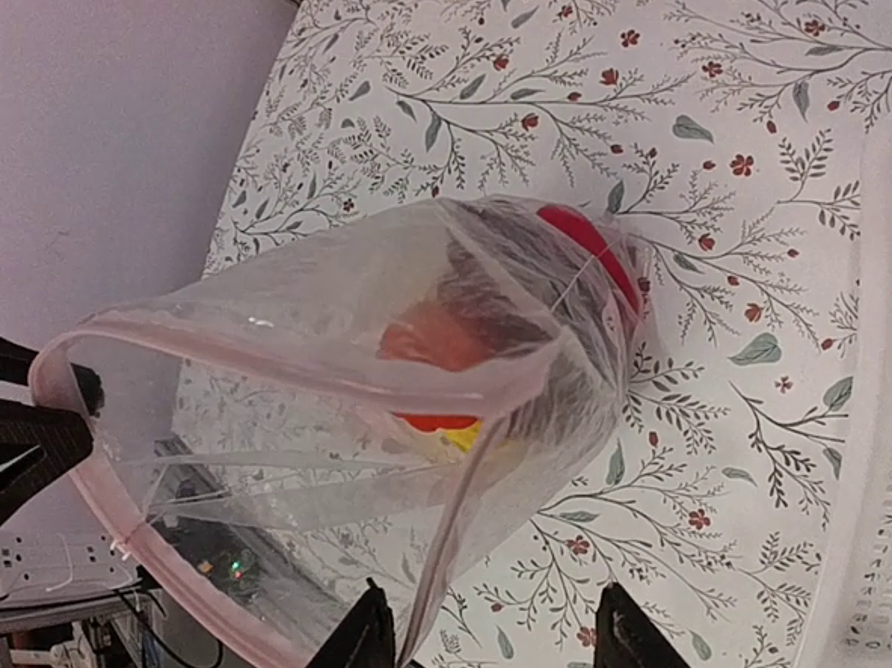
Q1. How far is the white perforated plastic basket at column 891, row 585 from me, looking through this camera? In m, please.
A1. Roughly 0.230 m.

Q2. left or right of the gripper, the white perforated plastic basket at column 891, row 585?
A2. The white perforated plastic basket at column 891, row 585? right.

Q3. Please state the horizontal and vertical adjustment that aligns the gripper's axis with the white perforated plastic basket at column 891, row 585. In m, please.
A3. It's 0.256 m right and 0.148 m down in the gripper's frame.

